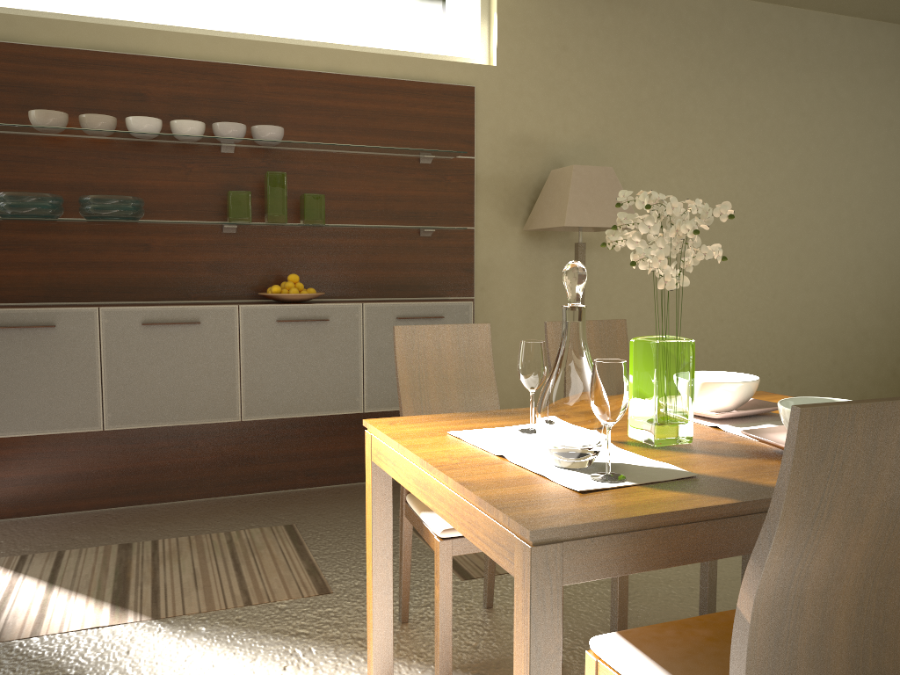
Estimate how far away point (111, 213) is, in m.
3.65
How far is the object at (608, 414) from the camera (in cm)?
152.3
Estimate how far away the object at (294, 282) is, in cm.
398.8
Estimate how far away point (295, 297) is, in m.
3.98
